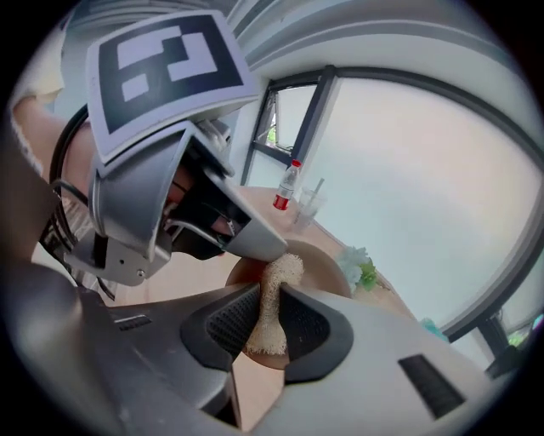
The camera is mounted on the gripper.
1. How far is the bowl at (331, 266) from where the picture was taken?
4.7in
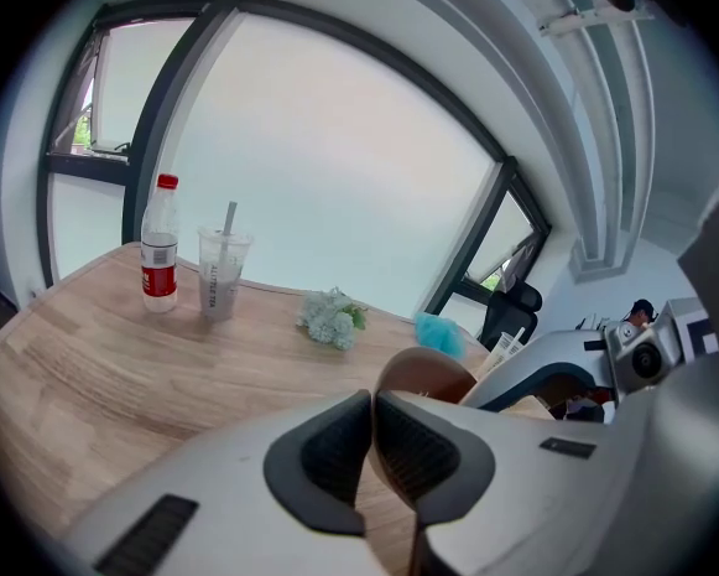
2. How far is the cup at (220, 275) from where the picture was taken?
10.0in
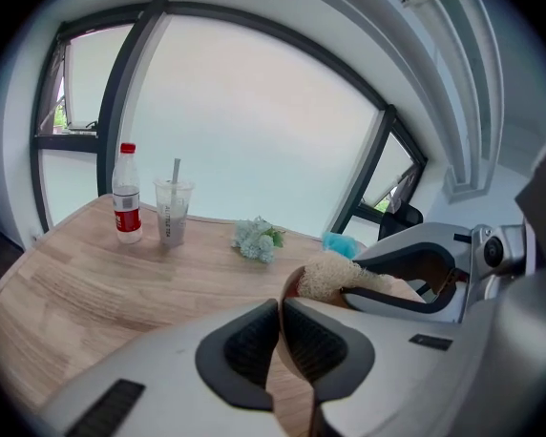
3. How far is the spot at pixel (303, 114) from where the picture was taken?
29.0in
